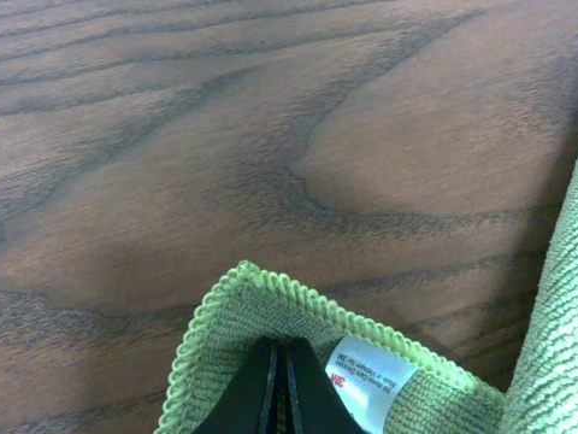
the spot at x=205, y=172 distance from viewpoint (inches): 4.5
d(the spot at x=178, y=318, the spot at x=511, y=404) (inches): 3.3
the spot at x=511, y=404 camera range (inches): 3.6
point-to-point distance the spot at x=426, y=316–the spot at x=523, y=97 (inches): 3.3
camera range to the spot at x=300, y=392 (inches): 2.6
